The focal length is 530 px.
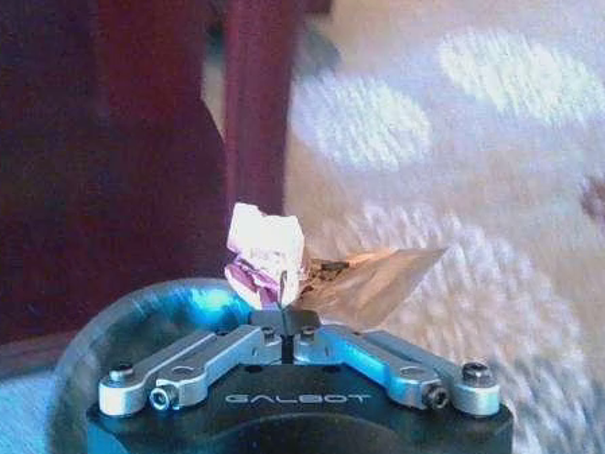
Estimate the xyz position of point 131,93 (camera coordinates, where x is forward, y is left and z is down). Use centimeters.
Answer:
(74.0, 24.9, -19.5)

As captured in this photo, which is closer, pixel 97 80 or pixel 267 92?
pixel 267 92

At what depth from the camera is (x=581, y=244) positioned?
932 mm

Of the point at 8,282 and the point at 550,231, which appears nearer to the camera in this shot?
the point at 8,282

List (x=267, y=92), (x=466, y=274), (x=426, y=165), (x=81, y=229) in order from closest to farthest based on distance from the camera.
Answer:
(x=267, y=92)
(x=81, y=229)
(x=466, y=274)
(x=426, y=165)

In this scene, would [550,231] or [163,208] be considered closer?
[163,208]

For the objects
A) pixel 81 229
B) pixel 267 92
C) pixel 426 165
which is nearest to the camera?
pixel 267 92

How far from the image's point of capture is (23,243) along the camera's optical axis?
1.991 feet

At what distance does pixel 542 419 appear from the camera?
2.251ft

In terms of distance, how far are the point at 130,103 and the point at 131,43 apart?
88 mm

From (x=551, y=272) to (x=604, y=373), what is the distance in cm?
17.2

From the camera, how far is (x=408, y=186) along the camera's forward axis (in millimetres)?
959

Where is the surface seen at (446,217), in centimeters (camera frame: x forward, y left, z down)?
(92.1, -24.3, -1.7)

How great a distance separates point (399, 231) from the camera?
0.879 metres

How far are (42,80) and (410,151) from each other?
0.665 m

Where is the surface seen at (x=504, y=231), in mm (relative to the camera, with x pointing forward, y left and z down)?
(921, -338, 5)

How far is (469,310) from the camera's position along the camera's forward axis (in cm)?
78.7

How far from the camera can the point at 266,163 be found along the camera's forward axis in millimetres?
577

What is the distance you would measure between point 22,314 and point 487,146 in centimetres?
90.1

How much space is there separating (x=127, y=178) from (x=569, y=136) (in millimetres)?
940

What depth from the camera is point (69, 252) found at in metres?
0.616

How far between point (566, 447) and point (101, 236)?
616mm

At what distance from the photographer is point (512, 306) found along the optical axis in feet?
2.647
